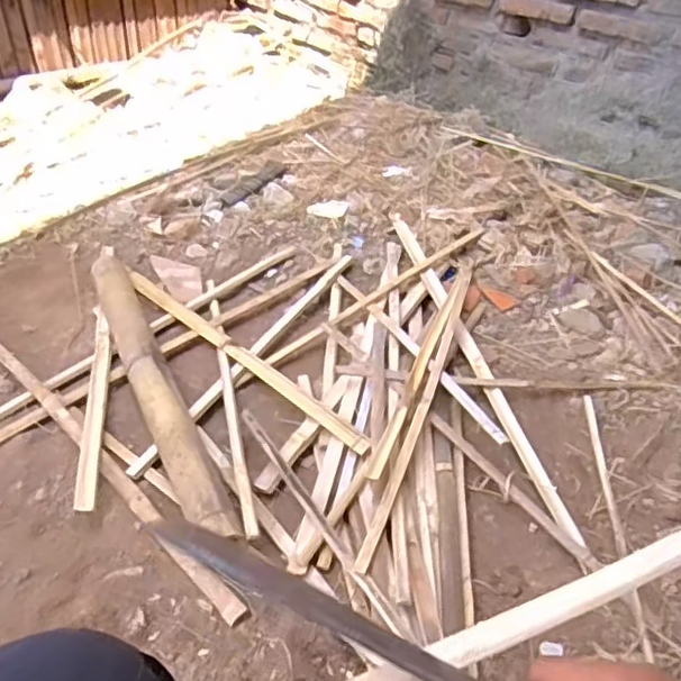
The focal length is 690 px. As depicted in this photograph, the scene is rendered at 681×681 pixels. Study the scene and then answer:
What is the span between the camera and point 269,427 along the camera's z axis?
1.152 metres

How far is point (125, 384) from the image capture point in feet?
4.130

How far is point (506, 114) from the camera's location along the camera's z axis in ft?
7.147

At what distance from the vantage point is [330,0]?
103.72 inches

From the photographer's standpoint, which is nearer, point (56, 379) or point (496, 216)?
point (56, 379)

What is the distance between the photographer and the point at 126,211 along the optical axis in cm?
173.2

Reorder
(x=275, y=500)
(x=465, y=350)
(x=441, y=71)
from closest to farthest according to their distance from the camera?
(x=275, y=500) → (x=465, y=350) → (x=441, y=71)

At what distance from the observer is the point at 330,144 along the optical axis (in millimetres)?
2050

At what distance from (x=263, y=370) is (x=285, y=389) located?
0.064 metres

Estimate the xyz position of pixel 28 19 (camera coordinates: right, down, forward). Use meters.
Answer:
(-1.068, -1.098, 2.376)

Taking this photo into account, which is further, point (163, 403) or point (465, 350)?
point (465, 350)

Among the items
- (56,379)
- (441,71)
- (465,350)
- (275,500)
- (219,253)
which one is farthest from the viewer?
(441,71)

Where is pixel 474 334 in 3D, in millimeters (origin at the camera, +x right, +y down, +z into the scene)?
(276, -13, 1425)

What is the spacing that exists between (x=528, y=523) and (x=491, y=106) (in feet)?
5.033

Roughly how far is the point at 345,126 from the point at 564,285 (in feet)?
3.139

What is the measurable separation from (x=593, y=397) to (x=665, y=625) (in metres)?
0.455

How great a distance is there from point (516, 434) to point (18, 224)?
4.377 ft

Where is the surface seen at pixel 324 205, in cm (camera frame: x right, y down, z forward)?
(-4.1, -34.1, 174.9)

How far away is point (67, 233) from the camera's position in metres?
1.674

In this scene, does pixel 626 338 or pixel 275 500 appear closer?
pixel 275 500

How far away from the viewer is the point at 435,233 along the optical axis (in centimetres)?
164.8

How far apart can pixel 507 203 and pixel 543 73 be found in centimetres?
64.3

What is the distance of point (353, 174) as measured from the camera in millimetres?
1893
